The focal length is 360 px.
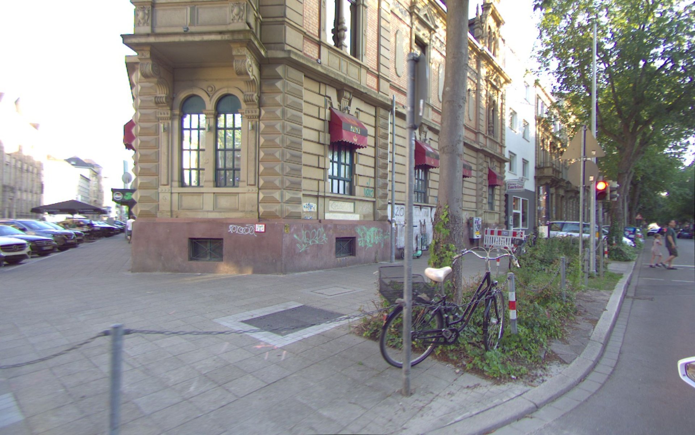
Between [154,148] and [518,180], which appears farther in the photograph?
[518,180]

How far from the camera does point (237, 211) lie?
28.4 ft

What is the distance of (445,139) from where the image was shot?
15.0ft

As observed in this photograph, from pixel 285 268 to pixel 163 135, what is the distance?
4373mm

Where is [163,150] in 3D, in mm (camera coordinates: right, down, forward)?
(-4604, -1639, 8771)

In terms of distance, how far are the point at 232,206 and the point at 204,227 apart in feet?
2.75

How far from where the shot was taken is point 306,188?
9.37 m

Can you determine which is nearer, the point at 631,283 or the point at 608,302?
the point at 608,302

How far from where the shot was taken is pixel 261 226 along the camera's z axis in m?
8.56

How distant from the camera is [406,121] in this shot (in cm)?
296

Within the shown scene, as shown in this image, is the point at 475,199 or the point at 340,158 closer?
the point at 340,158

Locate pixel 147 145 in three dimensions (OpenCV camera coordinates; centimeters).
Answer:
(-505, -179, 890)

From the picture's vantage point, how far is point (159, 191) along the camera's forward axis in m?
8.83

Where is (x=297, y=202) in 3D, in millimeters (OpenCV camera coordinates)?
(-1341, -419, 9008)

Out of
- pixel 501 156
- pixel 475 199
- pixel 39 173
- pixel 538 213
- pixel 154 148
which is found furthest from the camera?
pixel 39 173

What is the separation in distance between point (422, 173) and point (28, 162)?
90.9 meters

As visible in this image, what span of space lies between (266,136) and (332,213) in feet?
9.09

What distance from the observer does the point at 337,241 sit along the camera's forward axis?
34.2 feet

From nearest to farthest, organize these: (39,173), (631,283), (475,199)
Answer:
(631,283) → (475,199) → (39,173)

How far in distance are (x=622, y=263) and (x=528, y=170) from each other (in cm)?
1519

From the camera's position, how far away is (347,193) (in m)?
10.5

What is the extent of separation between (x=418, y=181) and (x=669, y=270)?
353 inches

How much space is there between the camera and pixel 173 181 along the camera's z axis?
29.1ft
